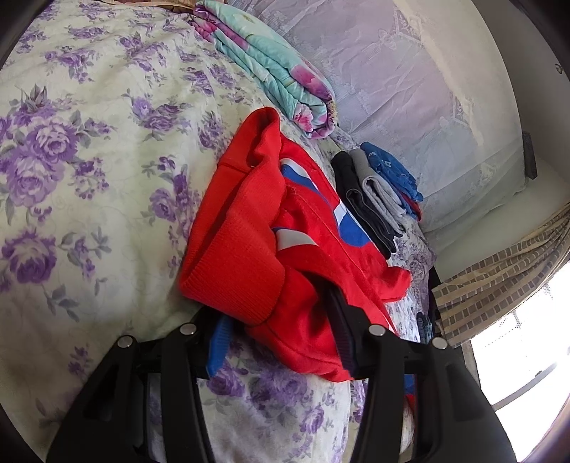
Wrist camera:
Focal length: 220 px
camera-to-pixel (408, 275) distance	55 centimetres
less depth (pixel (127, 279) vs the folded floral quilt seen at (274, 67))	Pixel (127, 279)
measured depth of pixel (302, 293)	10 centimetres
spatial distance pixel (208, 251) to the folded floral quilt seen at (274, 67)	44 centimetres
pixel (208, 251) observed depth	8 centimetres
